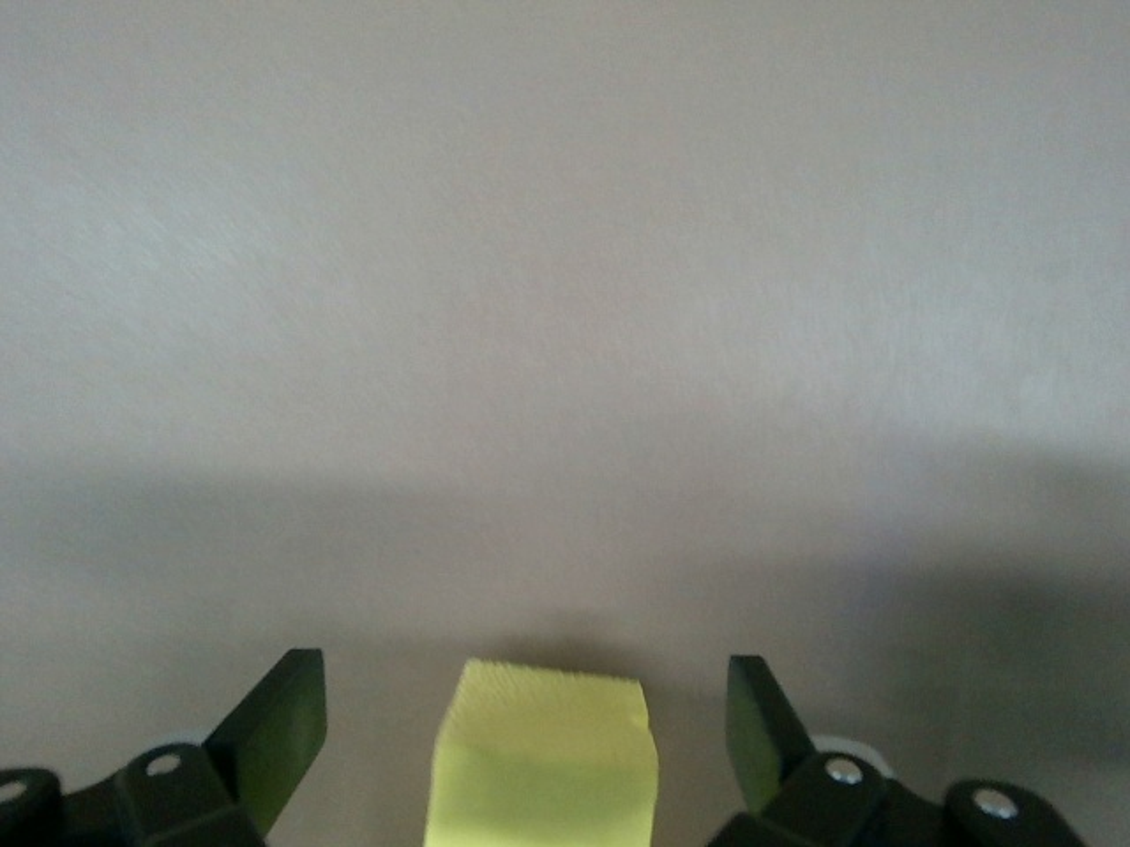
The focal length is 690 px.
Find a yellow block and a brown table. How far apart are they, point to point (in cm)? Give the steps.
Yellow block: pixel (541, 756), depth ≈ 17.2 cm
Brown table: pixel (565, 263), depth ≈ 22.8 cm
Offset in the image plane ≈ 13.8 cm
Depth offset = 22.8 − 17.2 = 5.6 cm
Distance = √(offset in the image plane² + depth offset²) = √(13.8² + 5.6²) = 14.9 cm
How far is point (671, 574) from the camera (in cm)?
22.8
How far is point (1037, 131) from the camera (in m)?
0.225
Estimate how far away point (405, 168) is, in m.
0.228
